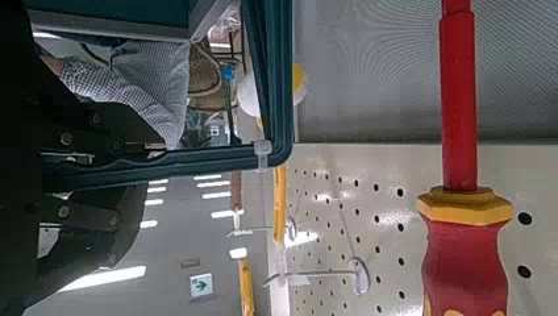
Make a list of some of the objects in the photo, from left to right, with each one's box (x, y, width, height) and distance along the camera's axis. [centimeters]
- metal pegboard hook: [262, 257, 108, 38]; 28.9 cm
- yellow handled tool: [274, 165, 13, 80]; 24.8 cm

